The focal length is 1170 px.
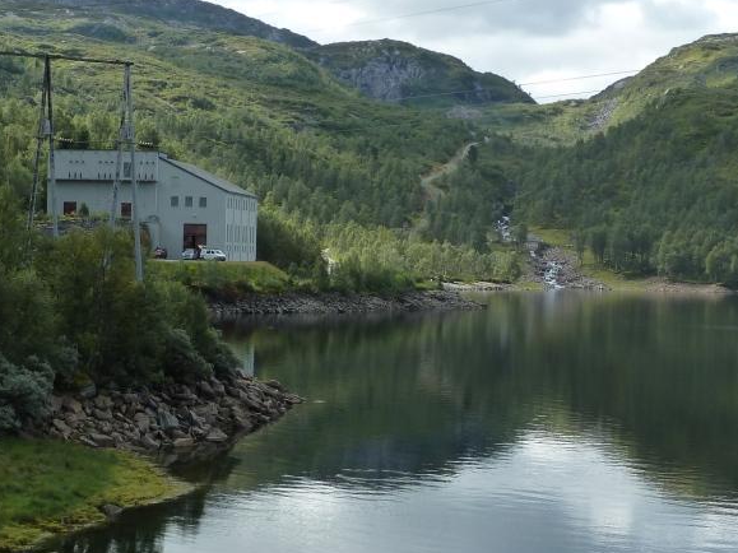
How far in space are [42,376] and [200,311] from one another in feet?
54.1

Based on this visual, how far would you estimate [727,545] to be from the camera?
36638mm

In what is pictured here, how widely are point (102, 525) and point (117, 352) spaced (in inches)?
727

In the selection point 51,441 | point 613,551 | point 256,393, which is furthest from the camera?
point 256,393

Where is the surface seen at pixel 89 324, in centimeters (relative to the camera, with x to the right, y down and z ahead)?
(-1265, 218, 5403)

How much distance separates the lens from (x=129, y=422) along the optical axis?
5175 cm

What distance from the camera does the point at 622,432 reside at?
61.0 meters

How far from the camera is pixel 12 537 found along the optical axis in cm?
3429

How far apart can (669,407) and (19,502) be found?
45.2m

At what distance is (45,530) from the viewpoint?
35536mm

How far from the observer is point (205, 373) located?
6039 centimetres

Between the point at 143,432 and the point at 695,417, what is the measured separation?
32564 mm

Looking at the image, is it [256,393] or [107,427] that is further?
[256,393]

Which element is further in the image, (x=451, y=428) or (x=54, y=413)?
(x=451, y=428)

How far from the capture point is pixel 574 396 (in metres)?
75.8

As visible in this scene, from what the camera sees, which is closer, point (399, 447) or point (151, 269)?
point (399, 447)

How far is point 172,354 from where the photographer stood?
57746 millimetres

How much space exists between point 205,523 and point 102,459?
7817 mm

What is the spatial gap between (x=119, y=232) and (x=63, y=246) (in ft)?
10.5

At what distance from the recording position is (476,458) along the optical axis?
175 ft

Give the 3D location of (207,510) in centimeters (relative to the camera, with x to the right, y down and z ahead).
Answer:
(-550, 798, 4023)

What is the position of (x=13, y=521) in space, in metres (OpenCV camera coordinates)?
(-10.56, 7.31, 35.50)

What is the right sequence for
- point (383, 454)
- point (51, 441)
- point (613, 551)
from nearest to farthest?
point (613, 551) < point (51, 441) < point (383, 454)
